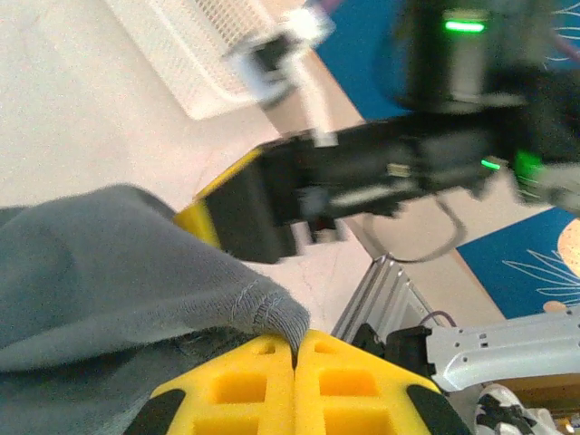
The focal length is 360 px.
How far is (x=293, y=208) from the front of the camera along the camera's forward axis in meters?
0.197

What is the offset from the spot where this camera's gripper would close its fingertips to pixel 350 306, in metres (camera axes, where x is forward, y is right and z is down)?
(0.514, 0.100, 0.118)

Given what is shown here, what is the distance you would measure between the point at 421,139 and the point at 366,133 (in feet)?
0.104

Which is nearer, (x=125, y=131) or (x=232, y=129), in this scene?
(x=125, y=131)

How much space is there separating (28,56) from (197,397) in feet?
1.664

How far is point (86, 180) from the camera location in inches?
15.56

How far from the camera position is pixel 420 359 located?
430mm

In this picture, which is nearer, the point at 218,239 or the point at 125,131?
the point at 218,239

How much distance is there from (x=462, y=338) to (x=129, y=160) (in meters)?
0.457

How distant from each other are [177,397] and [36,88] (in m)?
0.471

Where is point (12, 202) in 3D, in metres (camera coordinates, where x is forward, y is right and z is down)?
(0.338, -0.267, -0.014)

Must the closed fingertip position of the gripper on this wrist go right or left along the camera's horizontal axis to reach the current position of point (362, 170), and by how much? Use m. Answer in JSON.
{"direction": "right", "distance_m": 0.040}

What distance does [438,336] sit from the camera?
437 millimetres

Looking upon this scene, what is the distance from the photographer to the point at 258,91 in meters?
0.200

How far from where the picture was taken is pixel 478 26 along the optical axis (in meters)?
0.156

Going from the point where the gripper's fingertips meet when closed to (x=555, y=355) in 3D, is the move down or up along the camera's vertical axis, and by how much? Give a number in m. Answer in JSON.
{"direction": "down", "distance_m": 0.102}

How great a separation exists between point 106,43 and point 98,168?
21.1cm

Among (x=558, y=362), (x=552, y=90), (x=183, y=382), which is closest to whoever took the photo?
(x=183, y=382)

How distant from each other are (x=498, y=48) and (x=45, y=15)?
53.5 centimetres

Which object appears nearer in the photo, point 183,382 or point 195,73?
point 183,382

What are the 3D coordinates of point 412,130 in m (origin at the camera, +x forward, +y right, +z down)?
(0.207, 0.071, -0.050)

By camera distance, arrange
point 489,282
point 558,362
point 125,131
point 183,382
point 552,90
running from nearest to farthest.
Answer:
point 183,382 → point 552,90 → point 558,362 → point 125,131 → point 489,282

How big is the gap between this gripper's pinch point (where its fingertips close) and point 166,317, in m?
0.051

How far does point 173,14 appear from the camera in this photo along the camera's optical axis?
62.2 centimetres

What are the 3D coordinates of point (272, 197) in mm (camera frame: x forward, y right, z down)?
(195, -10, -11)

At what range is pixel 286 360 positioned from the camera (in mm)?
74

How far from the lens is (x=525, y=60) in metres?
0.171
